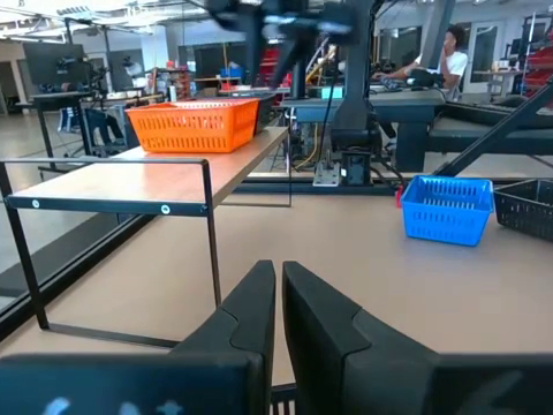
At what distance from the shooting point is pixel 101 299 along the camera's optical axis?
44.2cm

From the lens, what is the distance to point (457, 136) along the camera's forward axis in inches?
34.52

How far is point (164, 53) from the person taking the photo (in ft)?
10.756

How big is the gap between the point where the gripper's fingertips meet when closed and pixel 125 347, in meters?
0.316

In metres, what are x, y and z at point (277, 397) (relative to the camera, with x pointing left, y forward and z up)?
(0.000, 0.255, -0.130)

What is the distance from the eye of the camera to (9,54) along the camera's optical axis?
321.4 cm

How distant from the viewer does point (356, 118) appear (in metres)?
0.718

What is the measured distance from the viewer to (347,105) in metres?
0.713

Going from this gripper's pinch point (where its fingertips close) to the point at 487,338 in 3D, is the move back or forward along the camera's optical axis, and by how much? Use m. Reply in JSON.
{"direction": "forward", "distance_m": 0.275}

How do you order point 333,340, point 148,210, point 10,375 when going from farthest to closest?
point 148,210 > point 333,340 > point 10,375

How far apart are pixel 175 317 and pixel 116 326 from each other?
6.5 centimetres

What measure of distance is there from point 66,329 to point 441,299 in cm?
42.2

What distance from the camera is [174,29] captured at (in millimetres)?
3207

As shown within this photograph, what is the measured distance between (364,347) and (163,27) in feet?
12.027

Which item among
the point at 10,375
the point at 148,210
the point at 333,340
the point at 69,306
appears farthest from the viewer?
the point at 69,306

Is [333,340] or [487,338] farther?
[487,338]

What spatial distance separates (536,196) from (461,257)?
0.234 meters

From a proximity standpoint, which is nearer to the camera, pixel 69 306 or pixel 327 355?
pixel 327 355

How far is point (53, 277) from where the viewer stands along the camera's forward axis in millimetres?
454

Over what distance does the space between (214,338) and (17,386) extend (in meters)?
0.032

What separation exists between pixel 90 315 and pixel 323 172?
545mm

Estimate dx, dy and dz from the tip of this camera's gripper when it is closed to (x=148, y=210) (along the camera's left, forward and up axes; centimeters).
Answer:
(11.0, 19.9, 1.8)

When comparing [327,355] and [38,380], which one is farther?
[327,355]

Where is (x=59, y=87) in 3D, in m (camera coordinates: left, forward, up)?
(1.814, 2.956, 1.007)

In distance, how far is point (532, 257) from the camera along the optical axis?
0.519 metres

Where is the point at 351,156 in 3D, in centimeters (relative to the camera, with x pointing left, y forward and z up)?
(-15.1, 77.8, 10.4)

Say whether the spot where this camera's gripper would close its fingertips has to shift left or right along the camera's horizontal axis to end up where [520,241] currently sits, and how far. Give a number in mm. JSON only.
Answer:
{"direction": "right", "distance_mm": 345}
